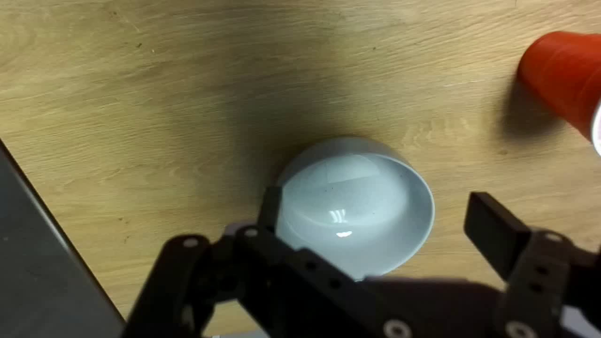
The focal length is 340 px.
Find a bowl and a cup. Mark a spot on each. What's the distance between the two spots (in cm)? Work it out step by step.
Bowl: at (359, 202), depth ~ 42.0 cm
Cup: at (563, 81), depth ~ 28.6 cm
Difference in the image plane ~ 18.5 cm
Depth difference = 42.0 - 28.6 = 13.4 cm
Straight-line distance = sqrt(difference in the image plane**2 + depth difference**2) = sqrt(18.5**2 + 13.4**2) = 22.8 cm
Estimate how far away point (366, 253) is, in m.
0.42
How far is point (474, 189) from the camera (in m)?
0.43
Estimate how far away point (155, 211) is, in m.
0.42
